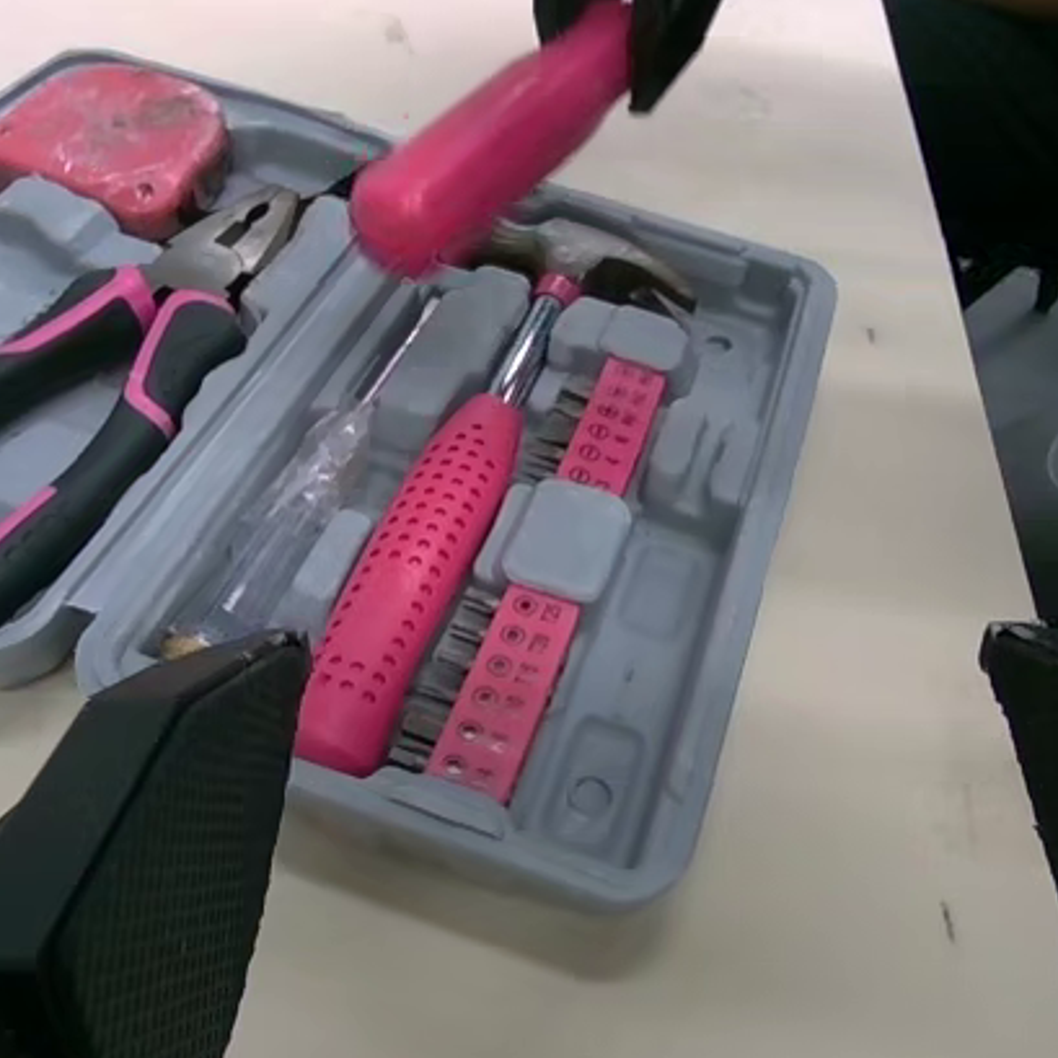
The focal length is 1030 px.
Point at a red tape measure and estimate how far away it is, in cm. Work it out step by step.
Position in the image: (97, 140)
Edge pixels: (3, 115), (218, 173)
Size in pixels = √((218 - 3)² + (173 - 115)²) = 223 px
Real size ≈ 6.0 cm
Distance = focal length · real size / size in pixels = 1030 · 6.0 / 223 = 27.7 cm
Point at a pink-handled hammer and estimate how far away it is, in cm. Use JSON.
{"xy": [433, 578], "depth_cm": 20.9}
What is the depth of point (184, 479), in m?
0.217
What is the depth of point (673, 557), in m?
0.229
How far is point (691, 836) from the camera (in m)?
0.178
